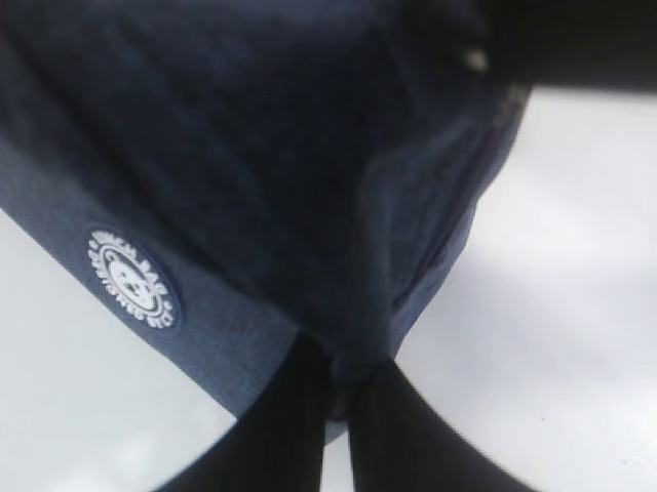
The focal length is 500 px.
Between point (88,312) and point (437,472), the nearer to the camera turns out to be point (437,472).
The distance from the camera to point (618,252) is 0.226 m.
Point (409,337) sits 0.203 m from the camera.
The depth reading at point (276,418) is 0.079 m.
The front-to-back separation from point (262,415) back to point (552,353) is 0.125 m.
